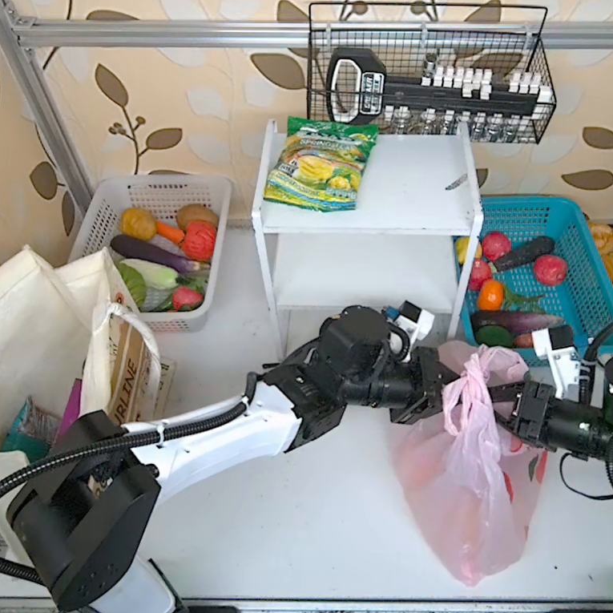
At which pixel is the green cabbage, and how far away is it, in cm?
(138, 289), 103.7 cm
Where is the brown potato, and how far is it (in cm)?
(143, 225), 114.0 cm
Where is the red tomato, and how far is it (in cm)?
(199, 235), 109.3 cm
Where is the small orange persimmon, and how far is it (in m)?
(491, 291), 1.043 m
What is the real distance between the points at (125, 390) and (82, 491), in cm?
36.3
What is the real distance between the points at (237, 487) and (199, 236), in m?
0.482
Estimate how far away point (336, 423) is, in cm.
65.9
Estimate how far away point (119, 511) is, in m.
0.432
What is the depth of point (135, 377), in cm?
87.8
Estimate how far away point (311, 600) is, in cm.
77.1
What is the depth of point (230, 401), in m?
0.571
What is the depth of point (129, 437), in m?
0.479
